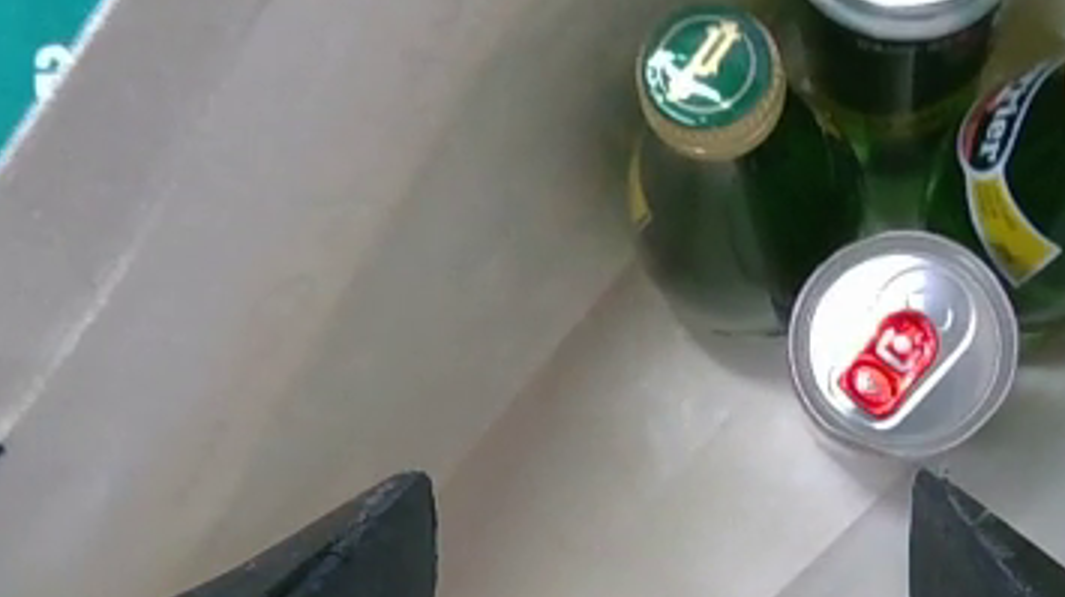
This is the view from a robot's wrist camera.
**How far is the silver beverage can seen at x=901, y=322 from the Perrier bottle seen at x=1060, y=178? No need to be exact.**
Just about 48 millimetres.

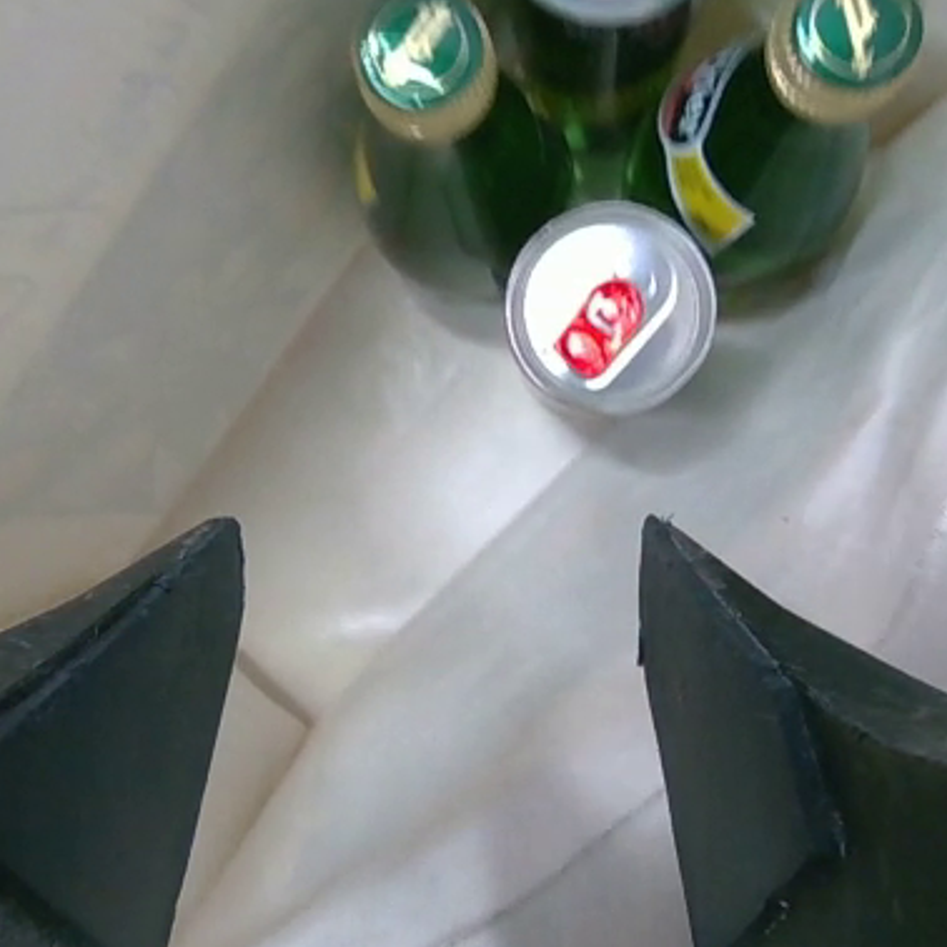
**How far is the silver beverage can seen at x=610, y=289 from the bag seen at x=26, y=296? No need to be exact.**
Just about 136 millimetres.

